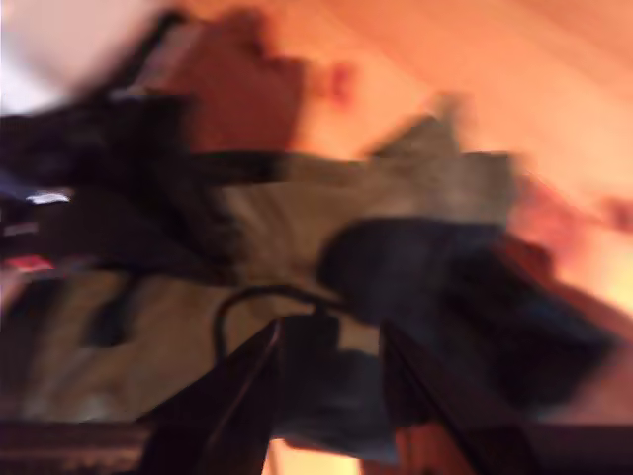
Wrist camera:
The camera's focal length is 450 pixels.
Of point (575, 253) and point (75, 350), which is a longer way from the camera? Point (75, 350).
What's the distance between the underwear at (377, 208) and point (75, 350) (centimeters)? Approximately 17.4 cm.
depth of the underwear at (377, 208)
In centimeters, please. Approximately 21.4 cm.
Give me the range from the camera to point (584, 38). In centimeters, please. Approximately 20.8 cm.
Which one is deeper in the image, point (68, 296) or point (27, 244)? Point (68, 296).
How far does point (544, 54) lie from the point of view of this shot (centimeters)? Approximately 21.2 cm.
